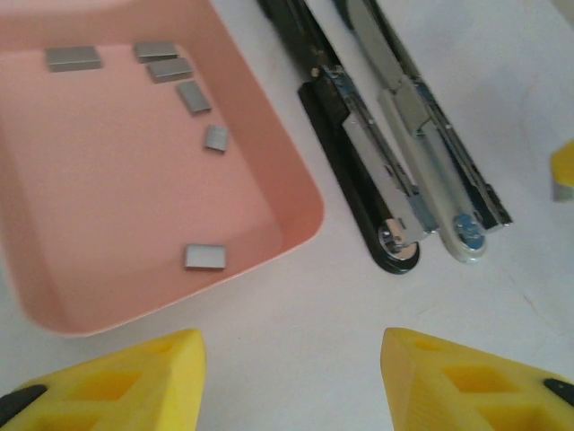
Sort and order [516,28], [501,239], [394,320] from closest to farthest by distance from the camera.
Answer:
[394,320], [501,239], [516,28]

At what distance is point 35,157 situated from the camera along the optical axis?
178 mm

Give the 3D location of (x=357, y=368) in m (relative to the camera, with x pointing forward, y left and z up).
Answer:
(0.192, -0.038, -0.084)

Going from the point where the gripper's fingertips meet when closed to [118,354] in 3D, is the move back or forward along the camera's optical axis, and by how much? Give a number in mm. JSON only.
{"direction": "back", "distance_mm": 17}

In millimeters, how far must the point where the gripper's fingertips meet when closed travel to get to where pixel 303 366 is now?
100

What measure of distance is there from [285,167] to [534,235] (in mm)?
239

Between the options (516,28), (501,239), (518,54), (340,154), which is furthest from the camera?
(516,28)

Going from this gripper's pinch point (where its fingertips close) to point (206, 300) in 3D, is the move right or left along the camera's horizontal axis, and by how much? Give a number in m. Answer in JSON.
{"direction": "left", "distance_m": 0.043}

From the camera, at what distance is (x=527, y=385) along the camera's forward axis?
0.062 m

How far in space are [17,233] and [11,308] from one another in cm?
3.3

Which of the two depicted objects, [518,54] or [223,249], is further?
[518,54]

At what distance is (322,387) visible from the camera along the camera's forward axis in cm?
18.1

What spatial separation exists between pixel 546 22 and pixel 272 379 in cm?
63.1

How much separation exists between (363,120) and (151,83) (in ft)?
0.455

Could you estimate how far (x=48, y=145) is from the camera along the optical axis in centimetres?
18.3

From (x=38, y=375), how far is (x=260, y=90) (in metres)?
0.167

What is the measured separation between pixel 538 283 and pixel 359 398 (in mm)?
185

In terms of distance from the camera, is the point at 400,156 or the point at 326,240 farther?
the point at 400,156

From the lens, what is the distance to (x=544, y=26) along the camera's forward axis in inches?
19.92

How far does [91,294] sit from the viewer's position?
0.161 meters

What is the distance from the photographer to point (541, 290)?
0.270 meters

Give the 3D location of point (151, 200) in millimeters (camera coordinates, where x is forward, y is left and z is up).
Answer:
(189, 73, 8)

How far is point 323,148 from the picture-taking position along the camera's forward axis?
250 mm

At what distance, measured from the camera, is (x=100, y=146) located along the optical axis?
0.631ft

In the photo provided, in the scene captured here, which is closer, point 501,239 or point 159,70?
point 159,70

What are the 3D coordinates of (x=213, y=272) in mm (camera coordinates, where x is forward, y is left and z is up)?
(184, 39, -30)

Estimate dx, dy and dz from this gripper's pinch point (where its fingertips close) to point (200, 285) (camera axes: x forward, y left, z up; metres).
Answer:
(0.086, 0.046, -0.001)
